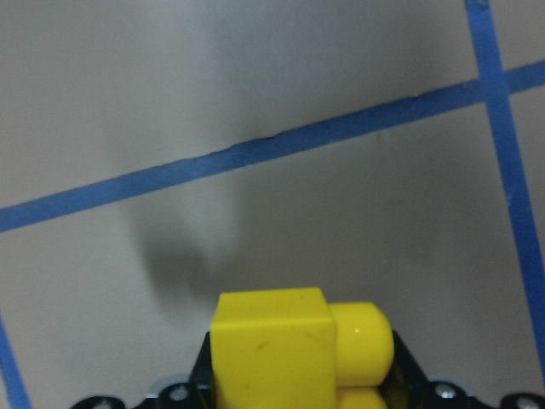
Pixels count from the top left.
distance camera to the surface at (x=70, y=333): 18.7 cm
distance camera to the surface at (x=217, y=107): 17.6 cm
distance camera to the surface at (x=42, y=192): 18.2 cm
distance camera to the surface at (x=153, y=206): 18.1 cm
